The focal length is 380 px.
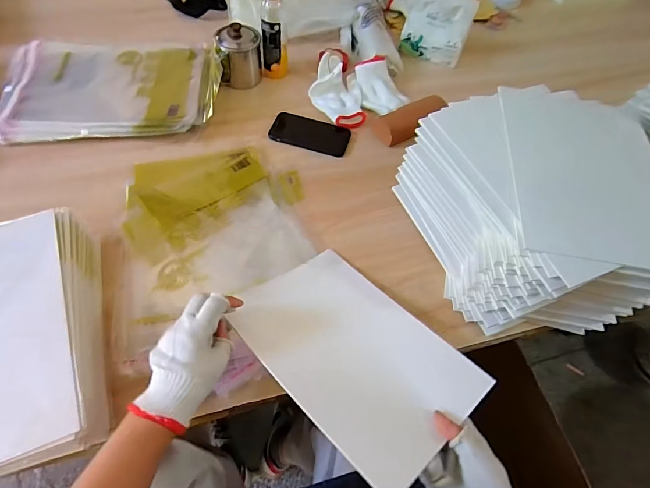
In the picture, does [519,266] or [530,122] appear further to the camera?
[530,122]

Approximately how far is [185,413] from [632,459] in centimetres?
141.8

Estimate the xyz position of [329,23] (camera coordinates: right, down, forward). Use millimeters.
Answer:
(10, -496, 848)

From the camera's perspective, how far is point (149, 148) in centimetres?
66.3

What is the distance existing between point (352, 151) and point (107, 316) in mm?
489

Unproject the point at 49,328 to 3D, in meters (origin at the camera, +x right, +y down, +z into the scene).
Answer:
(-0.388, 0.118, 0.524)

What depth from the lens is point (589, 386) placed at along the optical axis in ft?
4.25

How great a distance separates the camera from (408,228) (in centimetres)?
63.6

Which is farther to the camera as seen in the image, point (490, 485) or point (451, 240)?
point (451, 240)

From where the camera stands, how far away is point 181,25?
0.89 m

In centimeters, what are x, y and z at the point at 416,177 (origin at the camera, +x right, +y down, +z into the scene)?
(14.6, -10.6, 60.2)

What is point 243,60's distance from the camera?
0.75 m

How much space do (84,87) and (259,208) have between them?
421 millimetres

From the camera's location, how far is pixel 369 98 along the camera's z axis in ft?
2.53

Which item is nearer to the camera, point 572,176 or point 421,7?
point 572,176

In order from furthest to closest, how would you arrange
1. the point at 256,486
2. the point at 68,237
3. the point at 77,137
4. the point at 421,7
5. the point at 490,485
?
the point at 256,486 > the point at 421,7 > the point at 77,137 > the point at 68,237 > the point at 490,485

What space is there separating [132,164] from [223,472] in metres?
0.51

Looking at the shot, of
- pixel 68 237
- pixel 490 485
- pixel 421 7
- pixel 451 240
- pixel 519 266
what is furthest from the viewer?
pixel 421 7

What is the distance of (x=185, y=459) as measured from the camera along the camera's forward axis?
53.4cm

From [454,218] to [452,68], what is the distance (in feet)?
1.59

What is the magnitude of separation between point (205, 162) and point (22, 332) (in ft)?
1.19

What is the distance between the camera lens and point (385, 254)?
0.61 m

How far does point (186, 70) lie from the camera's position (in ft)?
2.43
